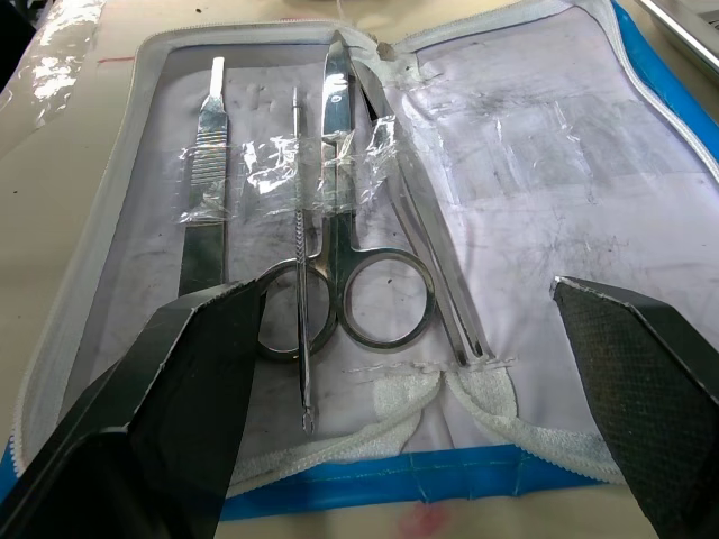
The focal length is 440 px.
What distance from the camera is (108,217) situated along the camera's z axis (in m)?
0.121

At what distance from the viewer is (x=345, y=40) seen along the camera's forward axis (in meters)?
0.166

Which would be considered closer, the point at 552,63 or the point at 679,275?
the point at 679,275

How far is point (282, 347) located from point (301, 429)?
1.9 centimetres

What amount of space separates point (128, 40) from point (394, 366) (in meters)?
0.185

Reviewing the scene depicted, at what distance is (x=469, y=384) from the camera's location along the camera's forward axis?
0.089m

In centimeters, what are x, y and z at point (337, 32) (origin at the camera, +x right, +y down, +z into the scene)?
(-0.9, -8.9, 16.7)

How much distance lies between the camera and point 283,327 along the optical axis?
0.332 feet

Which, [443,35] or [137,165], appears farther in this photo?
[443,35]

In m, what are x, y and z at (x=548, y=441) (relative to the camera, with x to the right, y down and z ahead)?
(0.036, 0.034, 0.085)

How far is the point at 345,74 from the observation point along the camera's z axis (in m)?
0.153

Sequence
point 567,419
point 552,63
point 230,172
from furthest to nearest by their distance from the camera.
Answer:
1. point 552,63
2. point 230,172
3. point 567,419

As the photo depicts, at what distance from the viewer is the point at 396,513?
0.080 m

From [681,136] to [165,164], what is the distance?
0.503 ft

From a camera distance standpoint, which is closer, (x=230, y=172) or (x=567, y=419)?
(x=567, y=419)

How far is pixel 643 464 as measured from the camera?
6.9 cm

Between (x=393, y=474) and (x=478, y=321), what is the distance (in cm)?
3.6

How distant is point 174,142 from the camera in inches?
5.52

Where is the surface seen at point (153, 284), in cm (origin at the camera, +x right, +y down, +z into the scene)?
(-5.2, 0.5, 10.9)

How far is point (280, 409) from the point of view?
0.296 feet

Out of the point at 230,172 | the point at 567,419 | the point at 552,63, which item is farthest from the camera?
the point at 552,63

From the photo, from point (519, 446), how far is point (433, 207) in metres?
0.060

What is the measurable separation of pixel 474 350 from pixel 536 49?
0.122m
